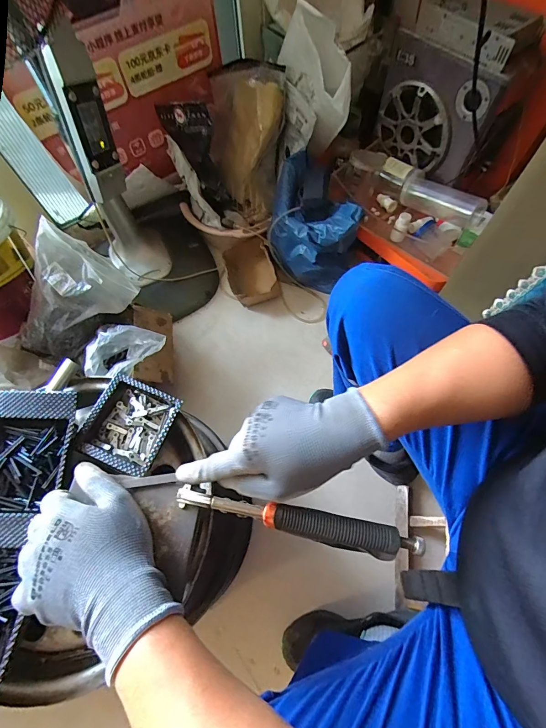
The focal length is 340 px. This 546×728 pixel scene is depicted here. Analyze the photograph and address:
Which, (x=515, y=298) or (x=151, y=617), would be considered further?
(x=515, y=298)

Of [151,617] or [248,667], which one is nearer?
[151,617]

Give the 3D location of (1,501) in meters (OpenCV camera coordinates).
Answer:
(-0.323, 0.163, 0.404)

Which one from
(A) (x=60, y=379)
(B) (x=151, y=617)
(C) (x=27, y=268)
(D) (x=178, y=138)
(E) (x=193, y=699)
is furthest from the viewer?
(D) (x=178, y=138)

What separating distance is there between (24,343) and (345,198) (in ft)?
2.684

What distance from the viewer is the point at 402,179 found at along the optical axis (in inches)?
32.38

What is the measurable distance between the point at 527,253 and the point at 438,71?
1.367ft

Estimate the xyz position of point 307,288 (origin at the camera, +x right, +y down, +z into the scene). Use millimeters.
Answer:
(100, -217, 979)

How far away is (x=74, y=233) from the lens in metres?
0.963

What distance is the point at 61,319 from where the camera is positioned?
691mm

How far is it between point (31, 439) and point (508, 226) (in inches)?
30.44

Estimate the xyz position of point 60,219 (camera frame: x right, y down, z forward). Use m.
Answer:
(-0.585, -0.396, 0.936)

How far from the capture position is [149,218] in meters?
0.930

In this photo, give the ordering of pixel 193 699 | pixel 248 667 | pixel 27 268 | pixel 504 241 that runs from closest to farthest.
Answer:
pixel 193 699
pixel 504 241
pixel 248 667
pixel 27 268

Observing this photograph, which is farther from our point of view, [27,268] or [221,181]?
[221,181]

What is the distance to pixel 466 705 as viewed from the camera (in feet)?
1.006

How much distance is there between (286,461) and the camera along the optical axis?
0.913 feet

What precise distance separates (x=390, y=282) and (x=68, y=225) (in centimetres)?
92.1

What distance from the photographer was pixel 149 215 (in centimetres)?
92.6

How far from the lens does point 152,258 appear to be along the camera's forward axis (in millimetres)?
947

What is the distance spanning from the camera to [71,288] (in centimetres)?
68.2

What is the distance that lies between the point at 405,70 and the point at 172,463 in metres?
0.879

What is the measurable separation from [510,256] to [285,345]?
500 mm
